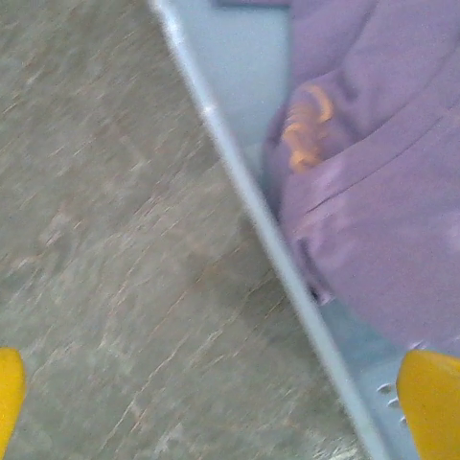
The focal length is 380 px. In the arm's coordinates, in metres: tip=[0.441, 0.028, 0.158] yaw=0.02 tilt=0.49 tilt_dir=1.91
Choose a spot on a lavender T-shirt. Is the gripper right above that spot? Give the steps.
Lavender T-shirt: pixel (399, 192)
Spot straight below the gripper: (249, 286)
Gap right in the picture ≈ 0.068 m
Gap up in the picture ≈ 0.051 m
Picture right, in the arm's axes = (cos(yaw), sin(yaw)) = (cos(0.02), sin(0.02)) = (1.000, 0.020)
Picture up, in the arm's axes = (-sin(yaw), cos(yaw)) = (-0.020, 1.000)
Move = gap right × picture right + gap up × picture up = 0.068 × (1.000, 0.020) + 0.051 × (-0.020, 1.000) = (0.067, 0.052) m
Target = tip + move = (0.441, 0.028) + (0.067, 0.052) = (0.508, 0.080) m
Distance to move = √(0.067² + 0.052²) = 0.085 m
Lined up (within 0.02 m)? 0.085 ≥ 0.02, so no
